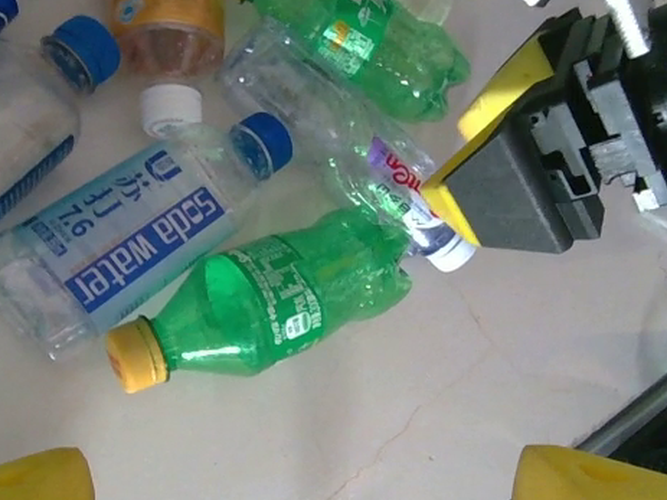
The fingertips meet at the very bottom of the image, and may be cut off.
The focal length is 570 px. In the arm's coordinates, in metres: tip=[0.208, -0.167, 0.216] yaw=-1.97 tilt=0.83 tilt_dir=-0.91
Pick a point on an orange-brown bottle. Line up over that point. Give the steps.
Orange-brown bottle: at (166, 0)
Where the gripper would land: (104, 436)
Error right in the picture ≈ 0.005 m
Error up in the picture ≈ 0.199 m
Picture right, in the arm's axes = (cos(yaw), sin(yaw)) = (cos(-1.97), sin(-1.97)) = (-0.389, -0.921)
Picture up, in the arm's axes = (-sin(yaw), cos(yaw)) = (0.921, -0.389)
Move = error right × picture right + error up × picture up = 0.005 × (-0.389, -0.921) + 0.199 × (0.921, -0.389) = (0.181, -0.082) m
Goal = tip + move = (0.208, -0.167) + (0.181, -0.082) = (0.389, -0.249) m
Distance to move = √(0.181² + (-0.082)²) = 0.199 m
Lined up before the move (within 0.02 m)? 0.199 ≥ 0.02, so no
